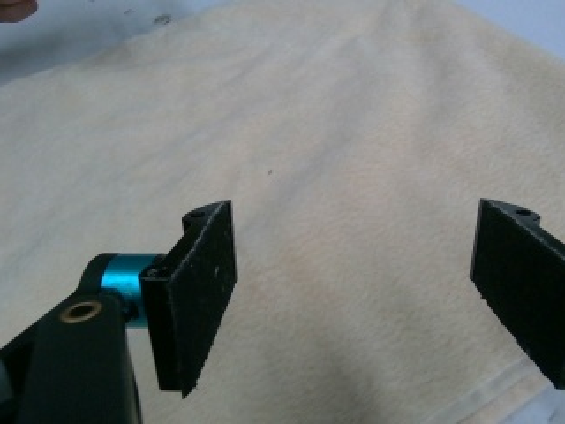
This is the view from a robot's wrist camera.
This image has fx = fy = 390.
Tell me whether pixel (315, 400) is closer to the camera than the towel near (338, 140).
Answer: Yes.
